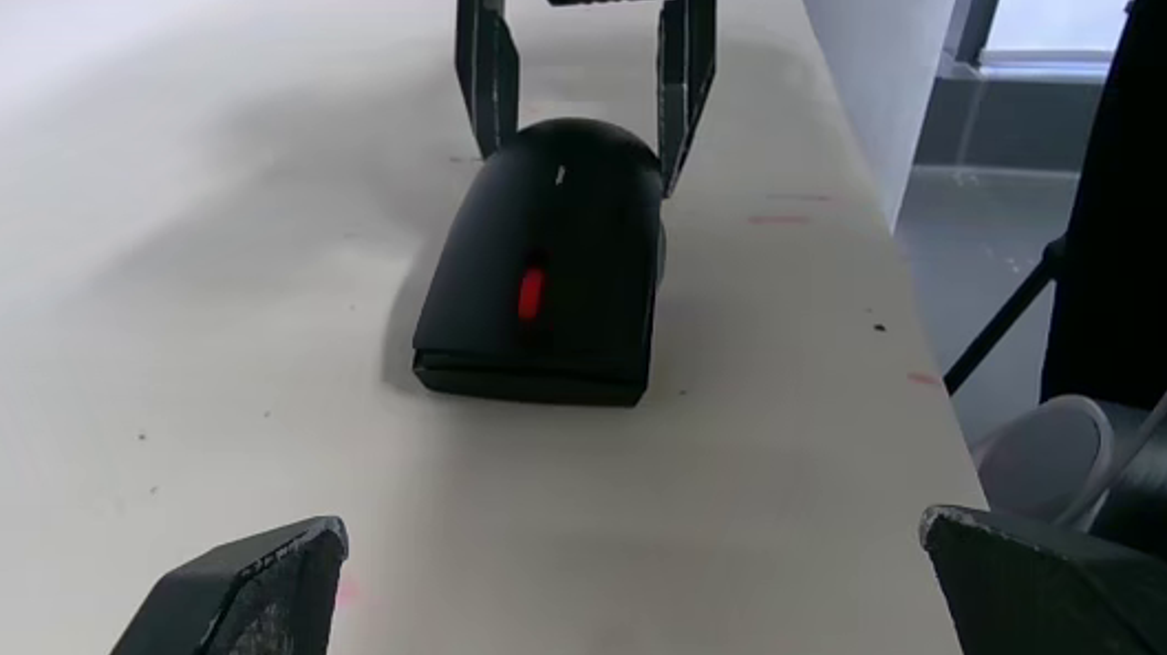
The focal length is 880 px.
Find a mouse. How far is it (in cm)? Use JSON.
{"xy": [541, 298], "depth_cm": 21.6}
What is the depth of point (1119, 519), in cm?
37.7
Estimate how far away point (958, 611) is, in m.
0.097
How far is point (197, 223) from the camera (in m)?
0.312
